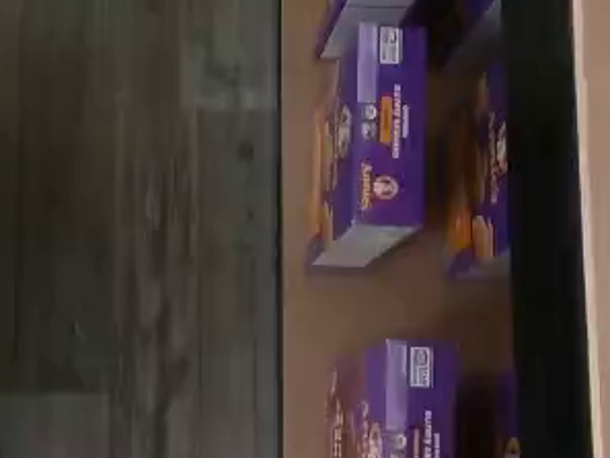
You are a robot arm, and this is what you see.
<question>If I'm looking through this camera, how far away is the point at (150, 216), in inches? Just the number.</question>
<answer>40.9</answer>
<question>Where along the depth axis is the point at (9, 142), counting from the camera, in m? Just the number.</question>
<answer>1.035</answer>
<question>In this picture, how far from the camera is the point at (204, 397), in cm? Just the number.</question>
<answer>102.2</answer>
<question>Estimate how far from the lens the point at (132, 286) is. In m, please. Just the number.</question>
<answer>1.029</answer>
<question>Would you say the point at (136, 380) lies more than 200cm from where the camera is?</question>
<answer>No</answer>
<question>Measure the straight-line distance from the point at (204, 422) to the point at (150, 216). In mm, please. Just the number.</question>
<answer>177</answer>
